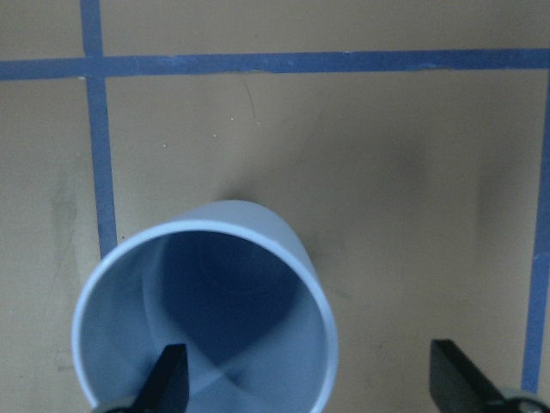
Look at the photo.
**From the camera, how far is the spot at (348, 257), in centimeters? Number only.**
21.6

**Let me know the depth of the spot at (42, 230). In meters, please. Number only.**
0.217

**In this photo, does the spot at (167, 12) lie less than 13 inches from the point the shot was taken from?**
Yes

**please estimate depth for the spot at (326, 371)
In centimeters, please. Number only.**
11.8

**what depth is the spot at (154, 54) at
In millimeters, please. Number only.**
200

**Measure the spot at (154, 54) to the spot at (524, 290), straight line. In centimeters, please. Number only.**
23.3

